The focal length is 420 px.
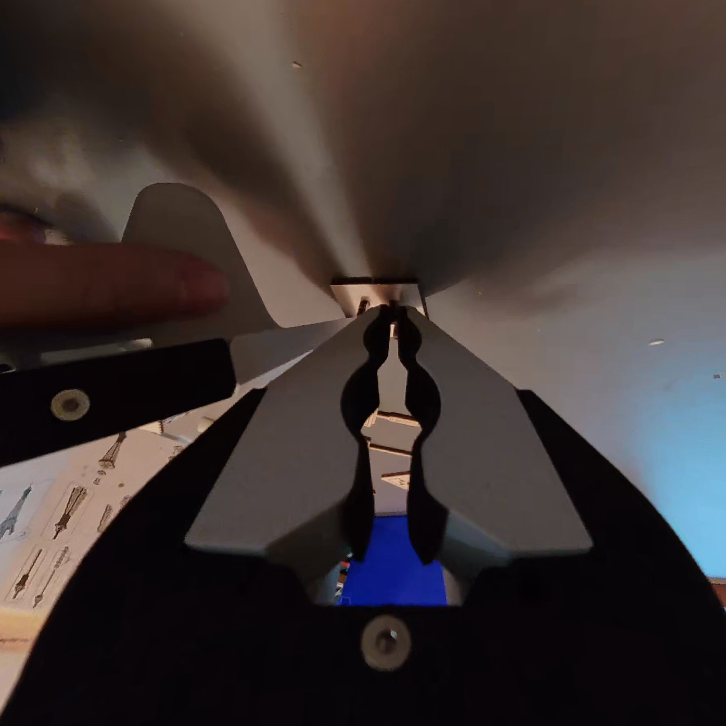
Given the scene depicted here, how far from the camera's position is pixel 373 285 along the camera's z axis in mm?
146

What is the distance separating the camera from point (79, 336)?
9.7 cm

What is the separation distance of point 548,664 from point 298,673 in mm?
29

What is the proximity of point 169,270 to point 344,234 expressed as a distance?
0.05 metres

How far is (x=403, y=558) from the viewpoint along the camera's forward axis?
17.88 inches

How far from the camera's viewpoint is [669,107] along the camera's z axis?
3.19 inches

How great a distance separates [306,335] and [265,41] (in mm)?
75

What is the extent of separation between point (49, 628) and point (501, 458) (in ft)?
0.24

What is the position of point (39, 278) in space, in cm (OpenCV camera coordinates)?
(-6.0, -1.6, 8.2)

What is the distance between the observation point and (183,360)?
0.10 m

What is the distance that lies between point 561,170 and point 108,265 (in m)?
0.10

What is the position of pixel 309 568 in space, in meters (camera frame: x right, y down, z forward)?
(-0.008, 0.034, 0.071)

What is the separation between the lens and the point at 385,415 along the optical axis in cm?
24.3

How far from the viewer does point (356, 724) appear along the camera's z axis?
0.04 meters

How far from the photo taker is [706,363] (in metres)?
0.15

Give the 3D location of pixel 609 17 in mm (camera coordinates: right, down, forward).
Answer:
(45, -62, 72)

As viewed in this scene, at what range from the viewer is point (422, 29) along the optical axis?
0.08 m
